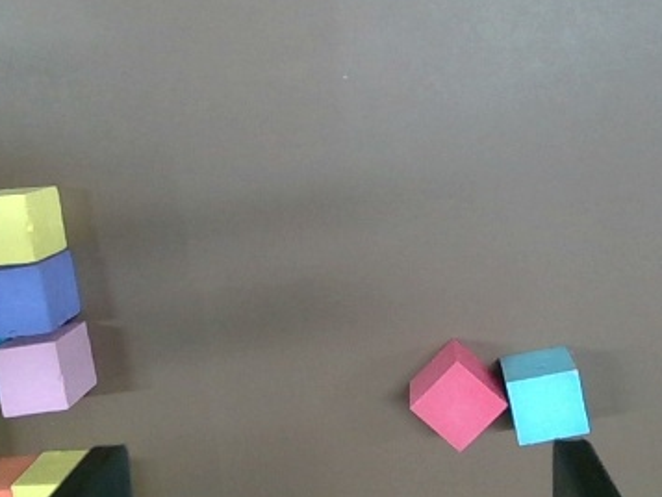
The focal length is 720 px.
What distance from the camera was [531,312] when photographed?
25.31 inches

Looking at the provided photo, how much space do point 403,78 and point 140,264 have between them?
11.54 inches

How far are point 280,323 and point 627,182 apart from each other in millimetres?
336

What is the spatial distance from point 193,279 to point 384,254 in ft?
0.579

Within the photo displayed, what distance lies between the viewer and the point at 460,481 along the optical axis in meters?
0.685

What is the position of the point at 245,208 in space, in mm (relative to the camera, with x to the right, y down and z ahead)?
(-76, -37, 654)

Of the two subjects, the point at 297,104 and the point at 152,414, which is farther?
the point at 152,414

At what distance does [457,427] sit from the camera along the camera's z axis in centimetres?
61.4

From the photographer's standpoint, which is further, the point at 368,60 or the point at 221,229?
the point at 221,229

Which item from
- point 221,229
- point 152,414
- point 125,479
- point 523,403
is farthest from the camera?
point 152,414

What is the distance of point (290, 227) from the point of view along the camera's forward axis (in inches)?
25.70

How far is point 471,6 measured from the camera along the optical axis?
592 mm

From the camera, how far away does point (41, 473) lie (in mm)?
687

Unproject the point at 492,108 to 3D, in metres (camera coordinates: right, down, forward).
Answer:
(0.140, -0.122, 0.609)

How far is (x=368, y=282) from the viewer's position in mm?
655

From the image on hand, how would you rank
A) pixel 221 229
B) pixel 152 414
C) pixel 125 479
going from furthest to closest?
pixel 152 414, pixel 221 229, pixel 125 479

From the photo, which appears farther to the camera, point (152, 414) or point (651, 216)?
point (152, 414)

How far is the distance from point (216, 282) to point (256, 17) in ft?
0.790

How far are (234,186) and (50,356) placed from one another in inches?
8.31

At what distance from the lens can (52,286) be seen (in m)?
0.645

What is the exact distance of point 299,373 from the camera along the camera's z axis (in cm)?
68.1

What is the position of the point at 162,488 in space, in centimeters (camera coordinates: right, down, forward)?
(-16.0, 22.9, 72.2)

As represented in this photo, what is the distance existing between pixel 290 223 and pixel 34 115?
0.249 m
